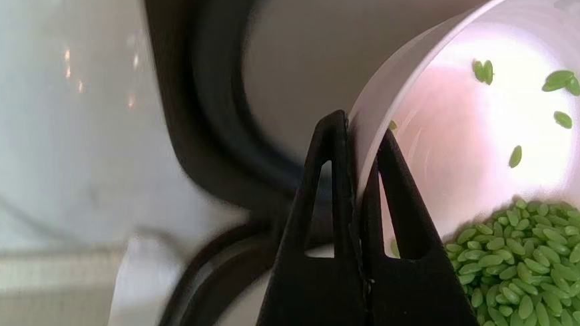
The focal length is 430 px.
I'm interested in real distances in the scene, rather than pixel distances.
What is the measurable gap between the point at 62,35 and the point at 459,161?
0.257m

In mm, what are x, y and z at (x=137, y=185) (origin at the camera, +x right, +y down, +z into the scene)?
(-125, 19, 362)

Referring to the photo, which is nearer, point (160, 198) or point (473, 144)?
point (473, 144)

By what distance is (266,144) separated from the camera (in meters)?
0.253

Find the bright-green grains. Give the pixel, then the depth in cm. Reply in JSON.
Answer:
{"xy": [537, 281], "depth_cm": 15.1}

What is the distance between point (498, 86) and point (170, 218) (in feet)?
1.002

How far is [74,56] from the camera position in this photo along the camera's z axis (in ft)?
0.957

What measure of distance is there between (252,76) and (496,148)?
117 millimetres

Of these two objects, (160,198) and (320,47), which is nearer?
(320,47)

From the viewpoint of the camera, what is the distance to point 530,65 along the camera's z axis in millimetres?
157

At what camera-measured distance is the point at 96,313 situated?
405mm

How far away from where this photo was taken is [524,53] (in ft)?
0.509

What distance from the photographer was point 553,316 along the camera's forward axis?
5.76 inches

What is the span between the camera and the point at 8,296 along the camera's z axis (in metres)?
0.395

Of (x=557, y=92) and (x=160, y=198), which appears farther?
(x=160, y=198)

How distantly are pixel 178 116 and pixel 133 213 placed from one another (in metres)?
0.175

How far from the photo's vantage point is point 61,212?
0.361m

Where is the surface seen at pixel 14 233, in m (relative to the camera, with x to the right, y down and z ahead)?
(-0.226, 0.058, 0.365)
